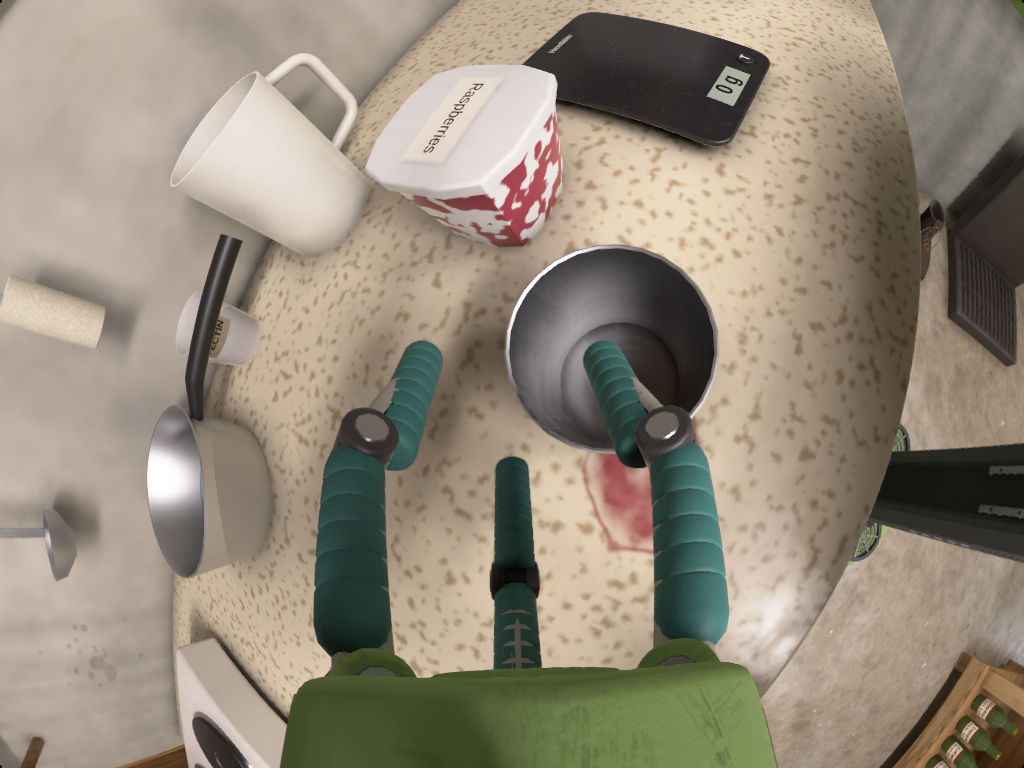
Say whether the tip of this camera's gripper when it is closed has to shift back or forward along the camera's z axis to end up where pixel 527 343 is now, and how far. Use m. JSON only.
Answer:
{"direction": "forward", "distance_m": 0.056}

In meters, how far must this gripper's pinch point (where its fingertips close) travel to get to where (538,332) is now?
0.08

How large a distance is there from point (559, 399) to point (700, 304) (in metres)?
0.11

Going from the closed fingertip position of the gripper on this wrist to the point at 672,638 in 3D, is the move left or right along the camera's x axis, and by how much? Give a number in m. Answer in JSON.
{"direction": "right", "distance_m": 0.026}

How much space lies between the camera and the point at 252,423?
0.34 metres

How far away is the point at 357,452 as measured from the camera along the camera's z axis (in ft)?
0.25

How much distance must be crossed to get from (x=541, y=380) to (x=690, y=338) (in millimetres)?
81

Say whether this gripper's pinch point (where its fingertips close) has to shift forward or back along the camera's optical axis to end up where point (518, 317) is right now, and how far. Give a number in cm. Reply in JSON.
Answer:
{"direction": "forward", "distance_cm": 4.0}

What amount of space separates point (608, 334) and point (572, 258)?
0.287ft

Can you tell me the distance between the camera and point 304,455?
0.31 m

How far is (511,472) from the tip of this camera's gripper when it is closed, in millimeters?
28

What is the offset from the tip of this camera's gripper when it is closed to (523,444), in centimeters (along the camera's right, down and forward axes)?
(0.7, 2.8, 11.8)

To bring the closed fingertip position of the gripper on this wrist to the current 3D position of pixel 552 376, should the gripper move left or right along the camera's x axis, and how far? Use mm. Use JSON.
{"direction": "right", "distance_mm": 24}

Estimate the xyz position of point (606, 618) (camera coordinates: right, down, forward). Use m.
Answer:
(0.061, 0.151, 0.210)

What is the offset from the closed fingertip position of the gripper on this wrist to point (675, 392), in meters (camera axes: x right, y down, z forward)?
(0.100, -0.006, 0.091)

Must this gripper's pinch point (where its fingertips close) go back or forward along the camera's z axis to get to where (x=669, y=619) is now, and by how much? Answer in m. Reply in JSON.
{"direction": "back", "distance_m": 0.078}

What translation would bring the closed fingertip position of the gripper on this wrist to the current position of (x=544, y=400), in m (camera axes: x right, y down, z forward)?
(0.016, -0.003, 0.066)

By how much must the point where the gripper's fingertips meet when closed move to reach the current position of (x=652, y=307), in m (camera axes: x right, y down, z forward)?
(0.077, -0.053, 0.070)

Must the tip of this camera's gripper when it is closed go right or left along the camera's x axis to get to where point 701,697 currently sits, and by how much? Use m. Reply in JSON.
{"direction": "right", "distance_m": 0.020}

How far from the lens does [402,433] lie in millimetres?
87
